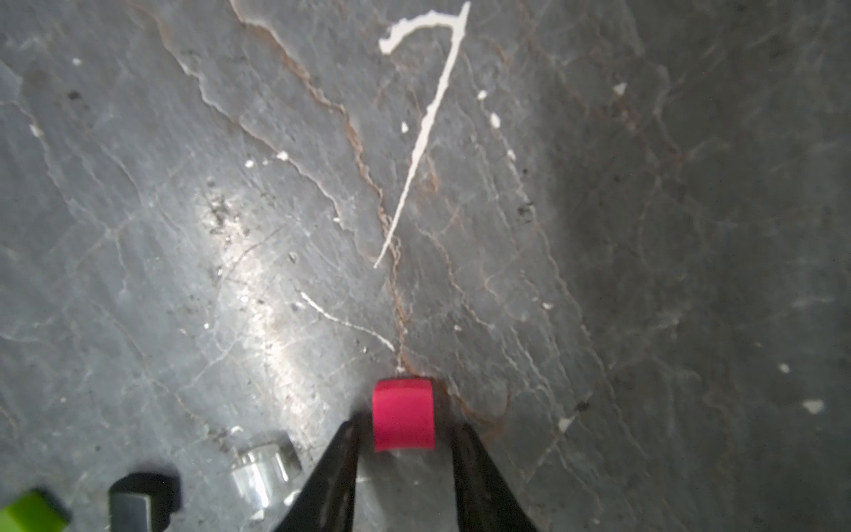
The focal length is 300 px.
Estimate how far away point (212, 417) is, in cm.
9.6
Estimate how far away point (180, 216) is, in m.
0.09
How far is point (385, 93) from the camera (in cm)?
8.1
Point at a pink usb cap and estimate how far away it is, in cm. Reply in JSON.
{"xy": [404, 412], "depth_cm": 8.9}
